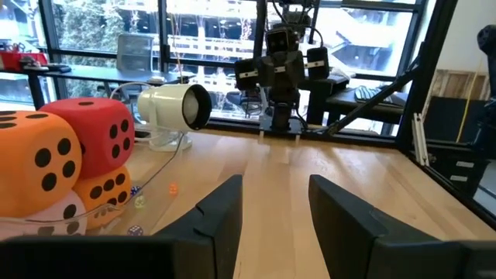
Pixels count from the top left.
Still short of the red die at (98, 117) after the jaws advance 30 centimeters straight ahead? no
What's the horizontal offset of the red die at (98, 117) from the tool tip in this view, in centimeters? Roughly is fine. left by 19 centimeters
